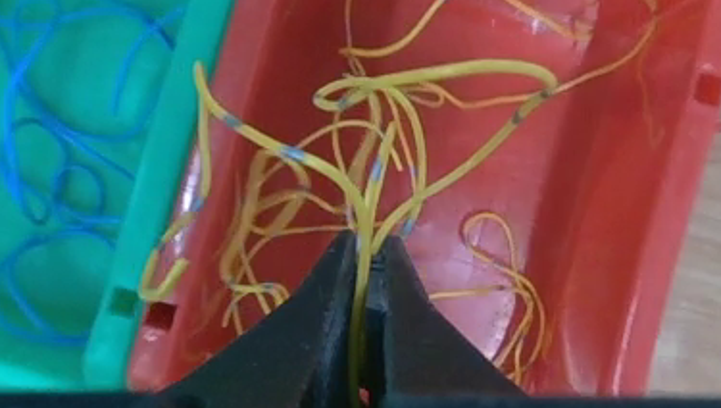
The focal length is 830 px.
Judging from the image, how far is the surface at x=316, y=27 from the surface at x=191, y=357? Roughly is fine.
approx. 102 millimetres

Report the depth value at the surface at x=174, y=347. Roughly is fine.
approx. 202 millimetres

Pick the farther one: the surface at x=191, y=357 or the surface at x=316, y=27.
the surface at x=316, y=27

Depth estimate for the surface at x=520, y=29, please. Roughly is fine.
approx. 267 millimetres

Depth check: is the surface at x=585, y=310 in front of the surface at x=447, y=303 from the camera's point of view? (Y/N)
Y

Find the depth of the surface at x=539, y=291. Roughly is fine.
approx. 269 millimetres

